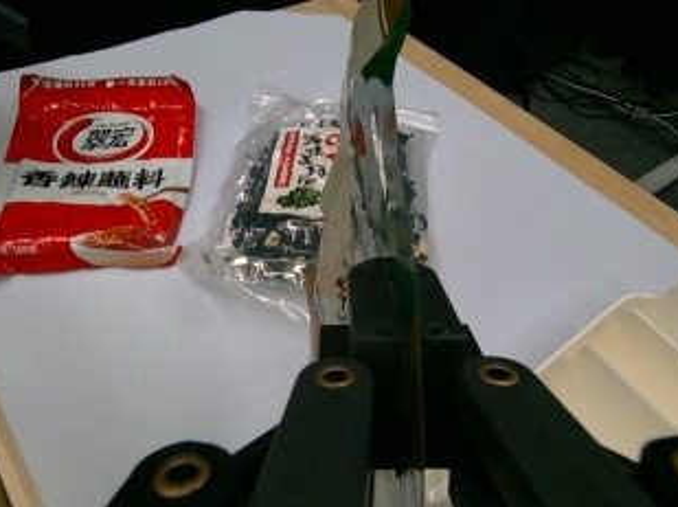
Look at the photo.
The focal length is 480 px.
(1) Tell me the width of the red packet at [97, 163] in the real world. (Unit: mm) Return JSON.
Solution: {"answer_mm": 153}
